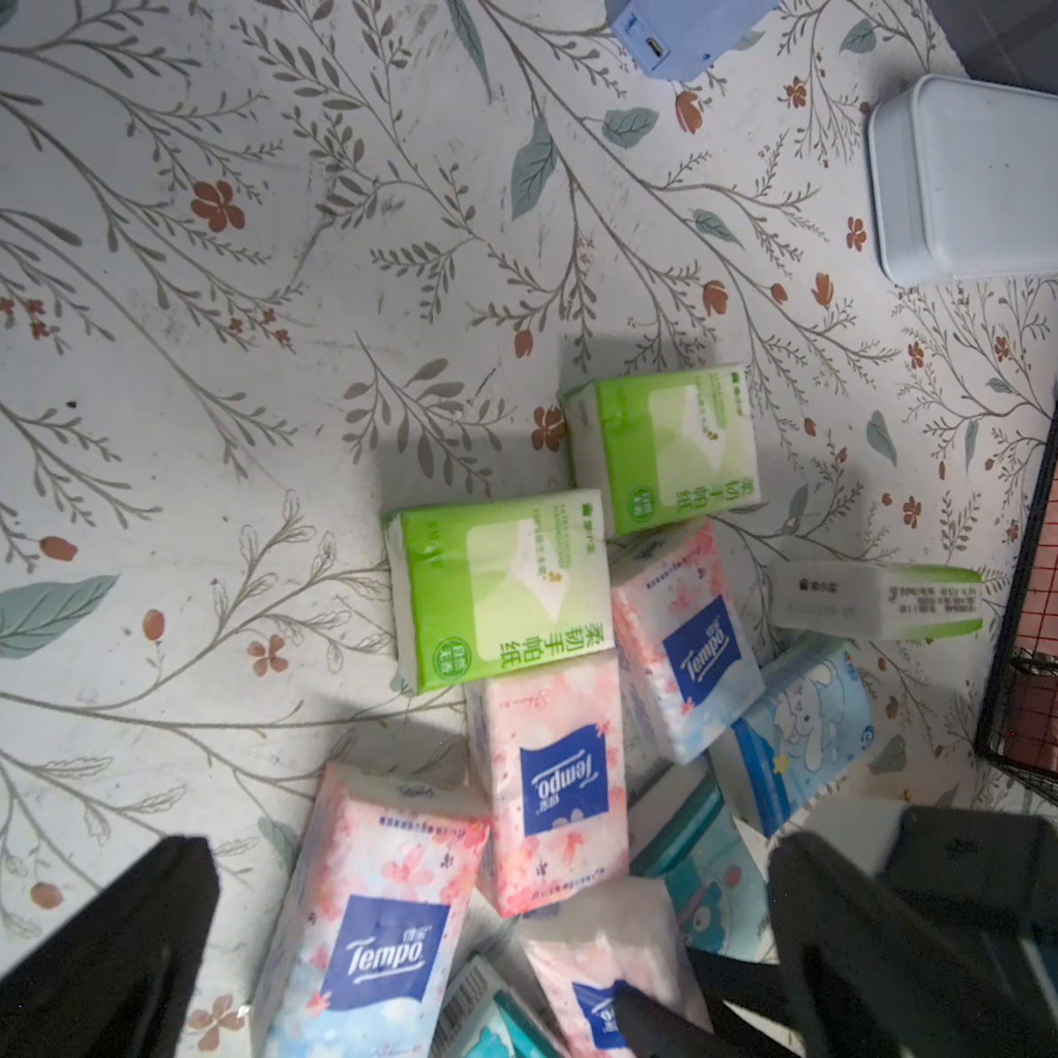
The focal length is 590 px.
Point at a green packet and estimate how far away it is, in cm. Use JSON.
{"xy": [496, 570], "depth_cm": 18.5}
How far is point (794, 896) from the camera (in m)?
0.088
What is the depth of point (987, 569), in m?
0.360
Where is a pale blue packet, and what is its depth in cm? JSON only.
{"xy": [785, 751], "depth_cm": 24.5}
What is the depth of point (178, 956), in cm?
8.8
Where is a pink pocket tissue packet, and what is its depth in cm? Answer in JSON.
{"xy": [397, 835], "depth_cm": 17.1}
